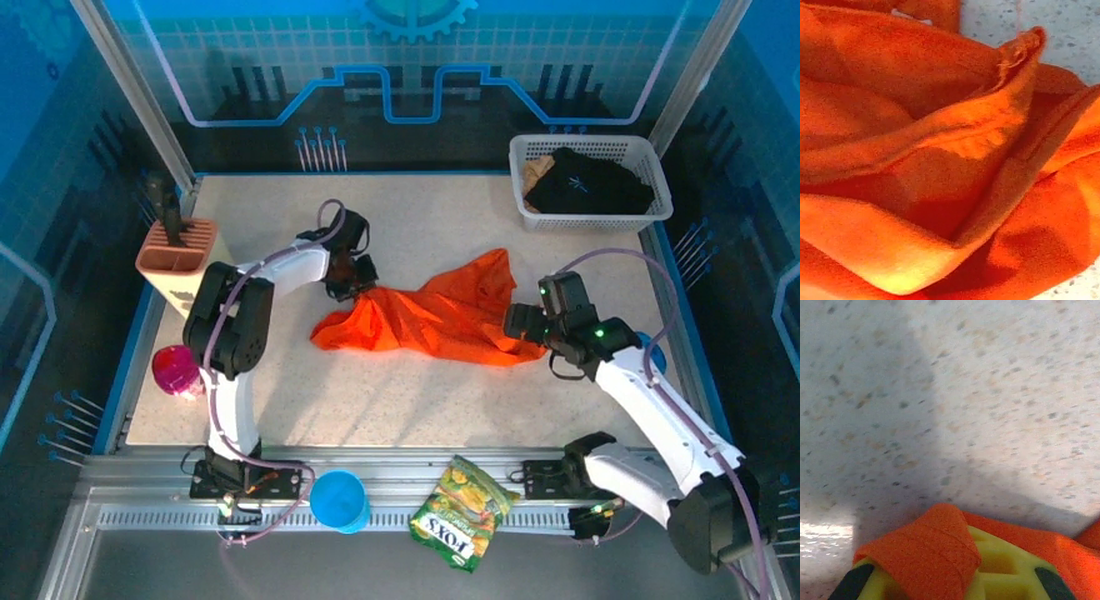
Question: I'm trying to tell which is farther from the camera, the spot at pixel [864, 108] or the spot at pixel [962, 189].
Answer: The spot at pixel [864, 108] is the farther one.

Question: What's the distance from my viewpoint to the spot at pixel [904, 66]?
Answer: Approximately 220mm.

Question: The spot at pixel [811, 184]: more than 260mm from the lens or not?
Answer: no

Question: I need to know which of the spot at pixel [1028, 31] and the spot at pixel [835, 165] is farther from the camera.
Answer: The spot at pixel [1028, 31] lies farther out.

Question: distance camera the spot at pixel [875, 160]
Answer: Around 172mm.

